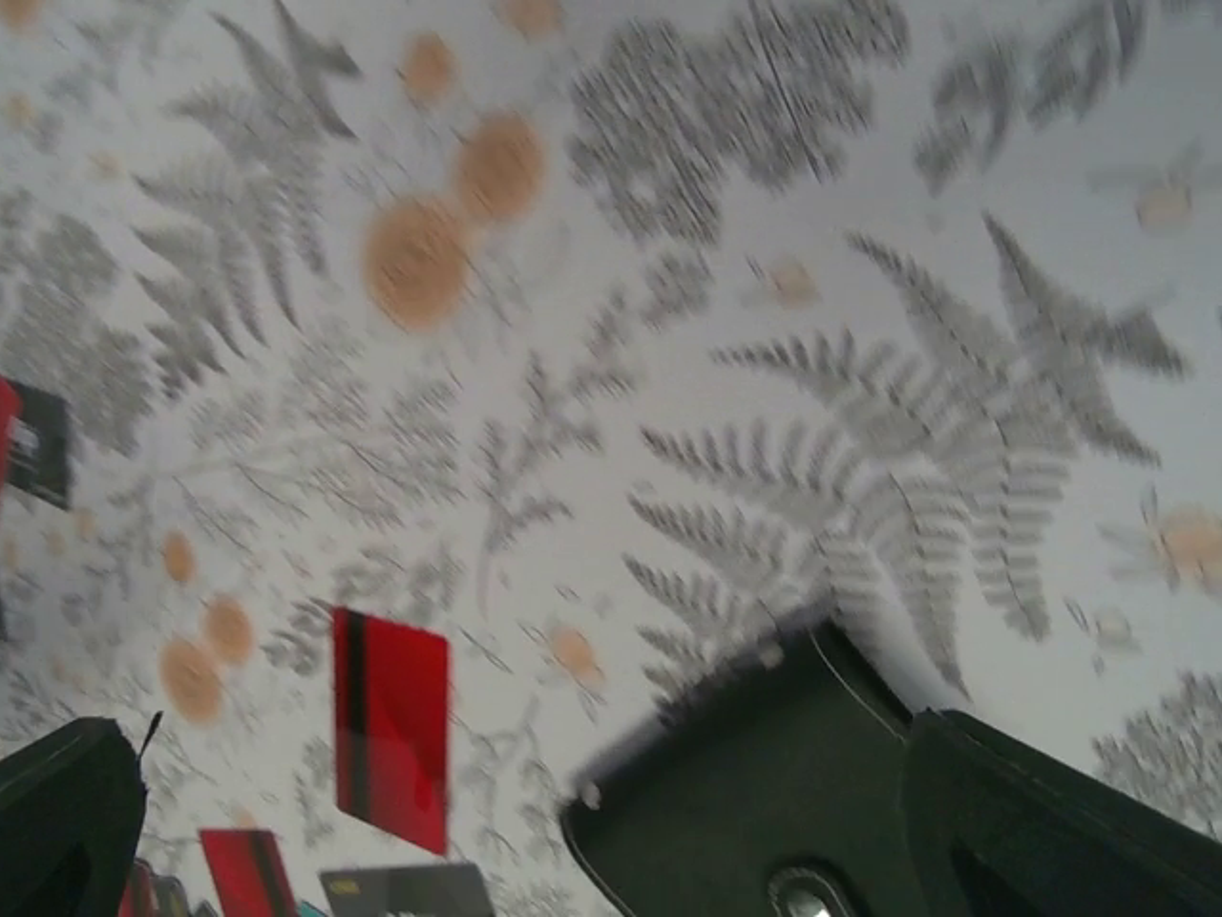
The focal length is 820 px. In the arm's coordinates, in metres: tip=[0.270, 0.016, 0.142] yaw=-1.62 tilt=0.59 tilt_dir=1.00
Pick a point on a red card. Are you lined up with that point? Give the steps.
Red card: at (392, 658)
Where the gripper would land: (803, 523)
Error right in the picture ≈ -0.138 m
Error up in the picture ≈ -0.064 m
Picture right, in the arm's axes = (cos(yaw), sin(yaw)) = (cos(-1.62), sin(-1.62)) = (-0.049, -0.999)
Picture up, in the arm's axes = (-sin(yaw), cos(yaw)) = (0.999, -0.049)
Move = error right × picture right + error up × picture up = -0.138 × (-0.049, -0.999) + (-0.064) × (0.999, -0.049) = (-0.057, 0.141) m
Goal = tip + move = (0.270, 0.016) + (-0.057, 0.141) = (0.213, 0.157) m
Distance to move = √((-0.057)² + 0.141²) = 0.152 m
Lined up (within 0.02 m)? 0.152 ≥ 0.02, so no
